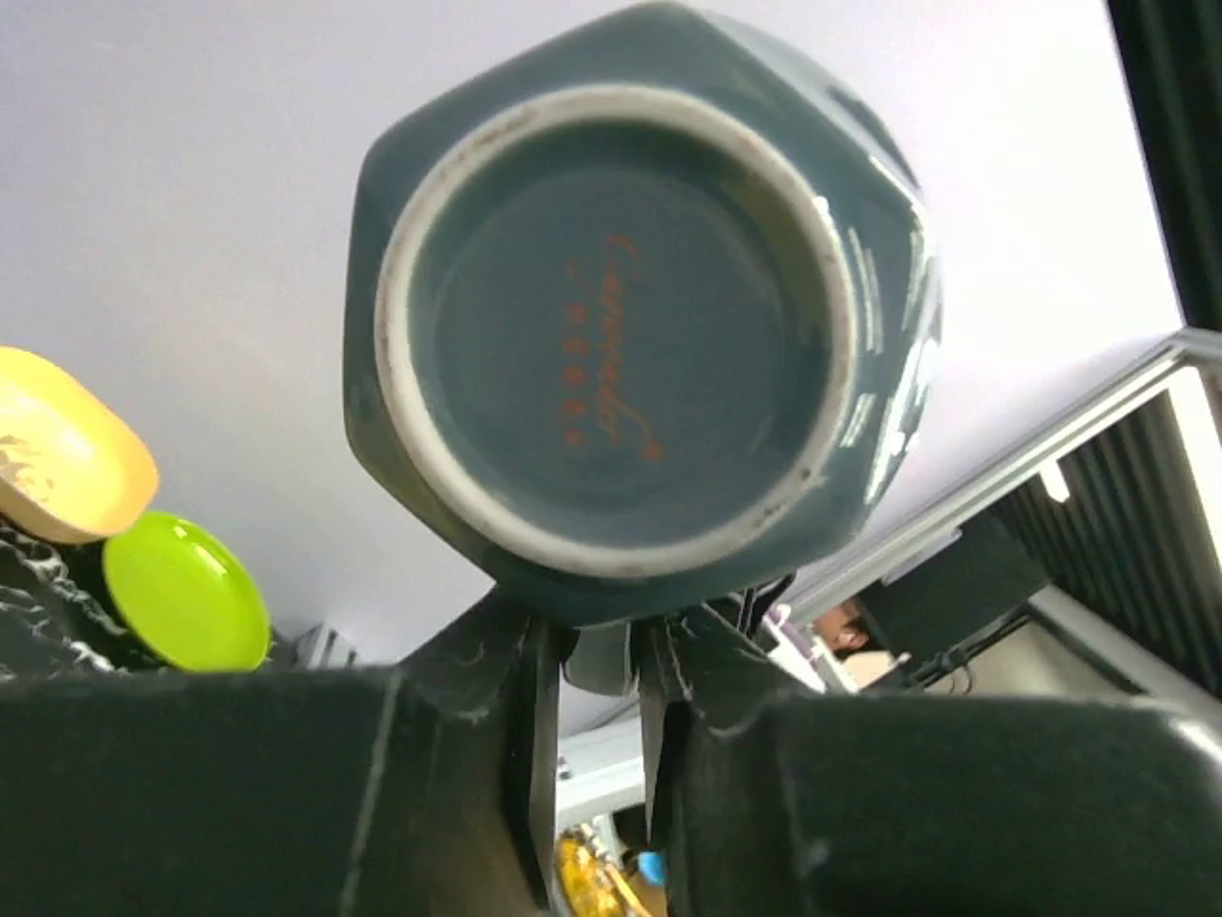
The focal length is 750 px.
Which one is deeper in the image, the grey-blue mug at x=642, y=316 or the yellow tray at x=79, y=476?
The yellow tray.

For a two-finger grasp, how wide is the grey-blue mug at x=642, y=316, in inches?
2.9in.

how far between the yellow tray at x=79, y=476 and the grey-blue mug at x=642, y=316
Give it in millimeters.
607mm.

